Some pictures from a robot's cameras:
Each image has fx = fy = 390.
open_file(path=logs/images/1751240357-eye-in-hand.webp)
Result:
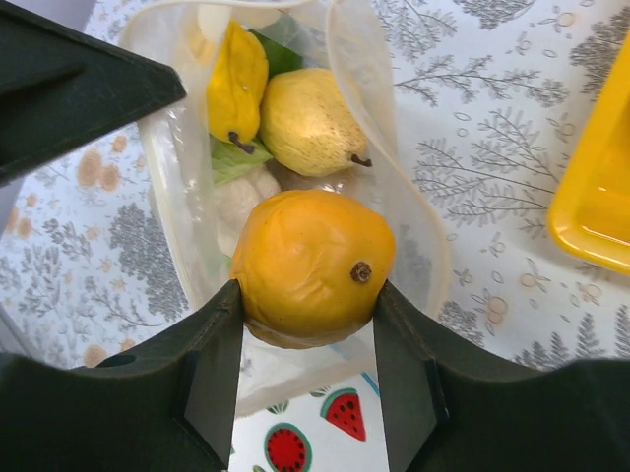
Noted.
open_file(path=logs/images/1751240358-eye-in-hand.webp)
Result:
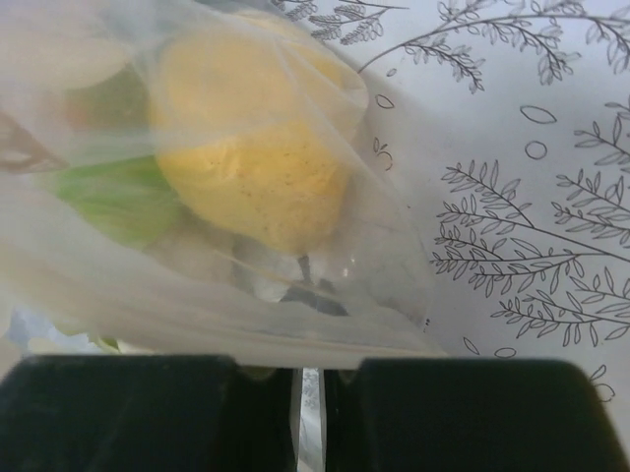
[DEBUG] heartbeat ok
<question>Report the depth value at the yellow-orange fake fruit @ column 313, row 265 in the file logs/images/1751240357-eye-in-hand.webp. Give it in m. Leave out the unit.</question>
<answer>0.121</answer>
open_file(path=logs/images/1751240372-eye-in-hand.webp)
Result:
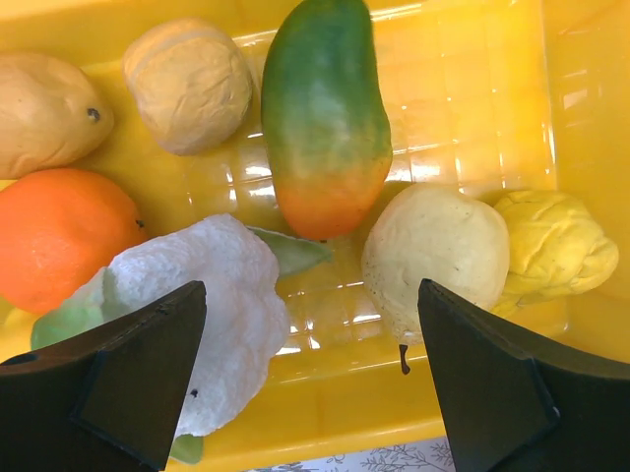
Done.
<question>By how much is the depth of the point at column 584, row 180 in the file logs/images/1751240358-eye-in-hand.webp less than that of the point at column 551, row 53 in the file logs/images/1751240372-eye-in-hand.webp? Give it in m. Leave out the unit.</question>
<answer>0.105</answer>
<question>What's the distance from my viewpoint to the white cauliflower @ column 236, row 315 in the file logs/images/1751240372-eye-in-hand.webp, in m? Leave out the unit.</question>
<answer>0.167</answer>
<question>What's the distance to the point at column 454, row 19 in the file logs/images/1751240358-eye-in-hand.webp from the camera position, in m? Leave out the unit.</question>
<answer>0.135</answer>
